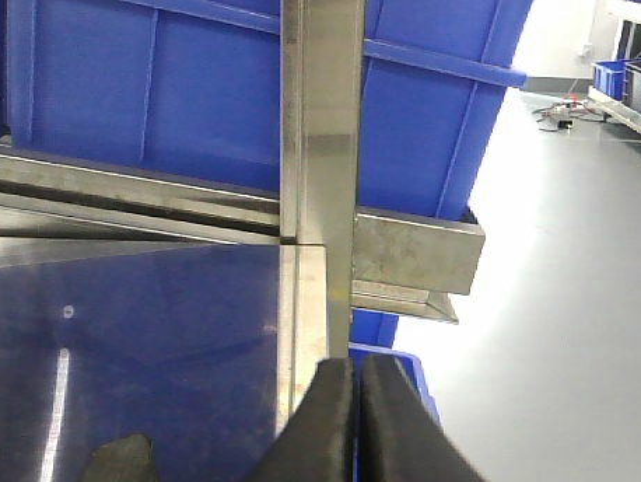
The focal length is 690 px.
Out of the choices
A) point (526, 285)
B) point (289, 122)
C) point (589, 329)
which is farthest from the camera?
point (526, 285)

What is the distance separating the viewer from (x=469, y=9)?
2.039 feet

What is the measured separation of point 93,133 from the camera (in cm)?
66.8

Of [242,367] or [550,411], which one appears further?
[550,411]

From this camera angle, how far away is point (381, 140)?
67.2cm

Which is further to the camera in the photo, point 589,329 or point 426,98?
point 589,329

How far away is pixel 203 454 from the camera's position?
0.36 meters

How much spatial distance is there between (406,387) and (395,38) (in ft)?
1.87

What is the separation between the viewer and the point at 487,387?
194.0 centimetres

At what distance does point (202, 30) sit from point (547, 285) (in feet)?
7.01

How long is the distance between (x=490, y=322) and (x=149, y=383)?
1963 millimetres

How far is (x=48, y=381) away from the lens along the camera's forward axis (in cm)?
41.5

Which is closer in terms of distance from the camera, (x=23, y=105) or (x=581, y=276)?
(x=23, y=105)

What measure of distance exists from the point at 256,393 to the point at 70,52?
391 mm

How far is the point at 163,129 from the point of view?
665mm

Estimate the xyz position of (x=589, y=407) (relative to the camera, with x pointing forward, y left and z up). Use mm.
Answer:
(1872, -737, -455)

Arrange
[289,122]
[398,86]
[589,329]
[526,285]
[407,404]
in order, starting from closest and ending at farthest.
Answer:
[407,404]
[289,122]
[398,86]
[589,329]
[526,285]

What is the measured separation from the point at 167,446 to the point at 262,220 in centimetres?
31.5

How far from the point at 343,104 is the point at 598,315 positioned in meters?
2.02

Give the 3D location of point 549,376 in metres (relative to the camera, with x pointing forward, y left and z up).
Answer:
(1.997, -0.668, -0.395)

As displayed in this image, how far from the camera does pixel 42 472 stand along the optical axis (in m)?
0.35

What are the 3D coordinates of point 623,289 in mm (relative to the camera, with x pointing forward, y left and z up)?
(2501, -1113, -178)

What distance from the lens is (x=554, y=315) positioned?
2.31 meters
